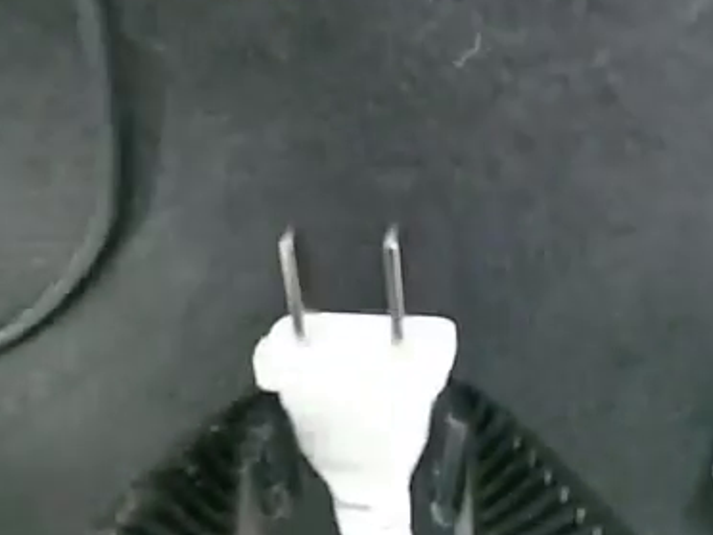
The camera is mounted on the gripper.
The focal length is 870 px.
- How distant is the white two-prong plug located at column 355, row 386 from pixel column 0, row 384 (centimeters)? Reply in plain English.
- Going straight from pixel column 0, row 384 to the white two-prong plug located at column 355, row 386 covers 6.5 cm.
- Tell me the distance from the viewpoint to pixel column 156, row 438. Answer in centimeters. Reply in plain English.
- Along the camera's viewing axis, pixel column 156, row 438 is 15.2 cm out.
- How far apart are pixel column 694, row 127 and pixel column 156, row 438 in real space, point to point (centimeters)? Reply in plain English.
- Pixel column 156, row 438 lies at a distance from pixel column 694, row 127 of about 10.1 cm.
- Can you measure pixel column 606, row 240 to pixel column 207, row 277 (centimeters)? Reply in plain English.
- distance from pixel column 606, row 240 to pixel column 207, row 277 is roughly 6.2 cm
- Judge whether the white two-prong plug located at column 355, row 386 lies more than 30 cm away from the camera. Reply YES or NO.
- NO
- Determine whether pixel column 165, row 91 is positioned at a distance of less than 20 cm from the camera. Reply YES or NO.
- YES
